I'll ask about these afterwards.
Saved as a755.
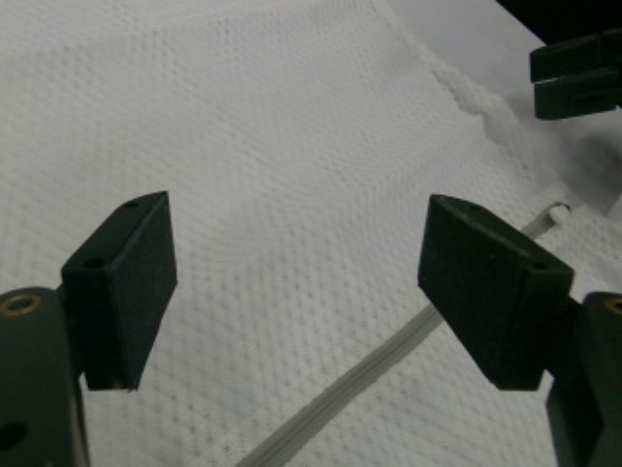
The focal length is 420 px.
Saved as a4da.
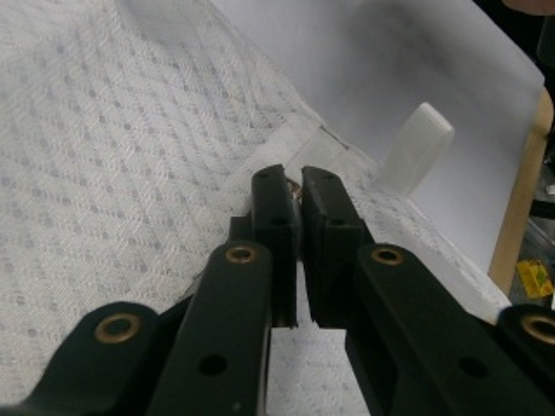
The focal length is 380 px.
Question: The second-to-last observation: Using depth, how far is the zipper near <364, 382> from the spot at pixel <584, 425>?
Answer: 5 in

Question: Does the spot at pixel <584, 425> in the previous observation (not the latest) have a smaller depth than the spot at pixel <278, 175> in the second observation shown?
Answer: Yes

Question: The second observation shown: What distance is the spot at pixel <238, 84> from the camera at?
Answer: 6 in

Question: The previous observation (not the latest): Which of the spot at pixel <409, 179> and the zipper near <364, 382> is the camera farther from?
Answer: The spot at pixel <409, 179>

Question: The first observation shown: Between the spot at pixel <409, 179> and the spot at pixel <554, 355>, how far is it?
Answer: 7 in

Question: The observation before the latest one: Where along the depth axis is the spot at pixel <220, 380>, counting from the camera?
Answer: 6 in

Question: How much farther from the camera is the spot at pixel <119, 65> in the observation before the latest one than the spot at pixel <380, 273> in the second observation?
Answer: 6 in

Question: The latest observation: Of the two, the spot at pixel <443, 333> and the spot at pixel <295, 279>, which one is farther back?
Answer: The spot at pixel <295, 279>

